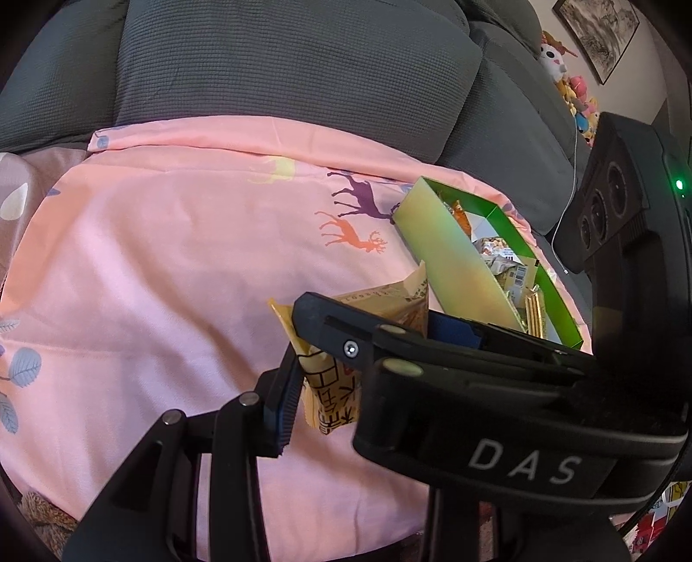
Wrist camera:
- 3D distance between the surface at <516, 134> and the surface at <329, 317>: 0.674m
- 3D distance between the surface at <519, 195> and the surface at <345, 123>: 0.540m
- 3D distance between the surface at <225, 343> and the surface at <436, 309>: 0.201m
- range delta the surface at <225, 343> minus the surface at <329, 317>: 0.082m
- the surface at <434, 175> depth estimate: 0.433m
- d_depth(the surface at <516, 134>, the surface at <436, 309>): 0.205m
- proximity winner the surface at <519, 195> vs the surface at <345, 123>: the surface at <345, 123>
